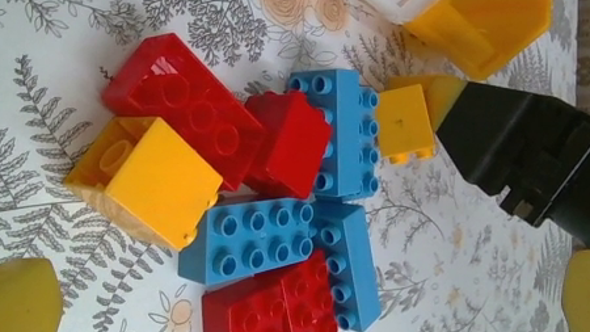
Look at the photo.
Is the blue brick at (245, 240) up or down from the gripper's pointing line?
down

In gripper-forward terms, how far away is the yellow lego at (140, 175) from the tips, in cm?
7.2

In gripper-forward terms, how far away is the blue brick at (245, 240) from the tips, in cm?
10.1

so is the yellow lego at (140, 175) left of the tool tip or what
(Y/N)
Y.

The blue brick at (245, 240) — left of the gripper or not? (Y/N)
Y.

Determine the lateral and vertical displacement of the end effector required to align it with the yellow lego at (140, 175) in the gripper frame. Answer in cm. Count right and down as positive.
-5.6, 2.8

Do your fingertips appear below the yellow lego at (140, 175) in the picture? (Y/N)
Y.

